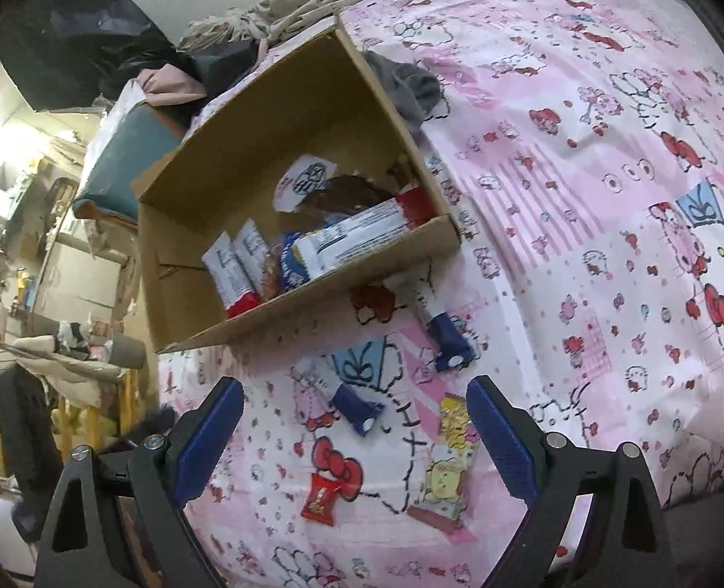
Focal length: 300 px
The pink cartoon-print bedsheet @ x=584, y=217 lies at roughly 6.5 in from the camera.
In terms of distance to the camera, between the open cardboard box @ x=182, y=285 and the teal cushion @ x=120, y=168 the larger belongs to the teal cushion.
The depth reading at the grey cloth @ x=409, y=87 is 10.0 in.
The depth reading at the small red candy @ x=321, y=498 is 8.0 in.
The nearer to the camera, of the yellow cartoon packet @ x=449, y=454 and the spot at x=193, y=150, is the yellow cartoon packet @ x=449, y=454.
